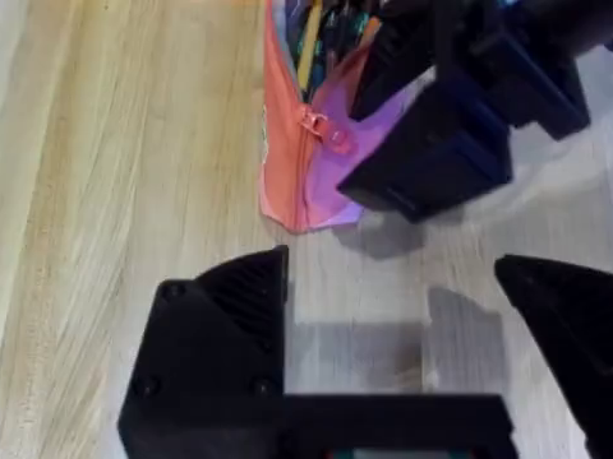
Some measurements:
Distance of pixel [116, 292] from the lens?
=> 35.7 cm.
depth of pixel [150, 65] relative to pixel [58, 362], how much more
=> 6.9 cm.
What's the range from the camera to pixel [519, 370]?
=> 31.9 cm.
